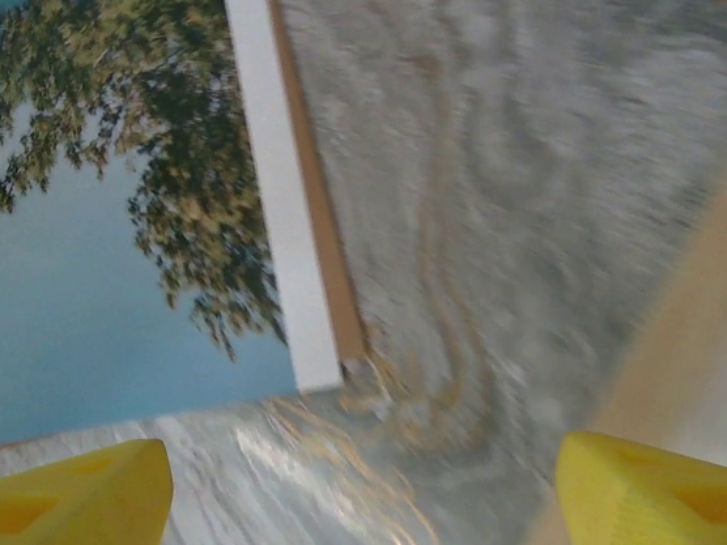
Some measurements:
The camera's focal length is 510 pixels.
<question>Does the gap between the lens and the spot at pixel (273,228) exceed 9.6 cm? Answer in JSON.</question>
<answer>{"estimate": true}</answer>
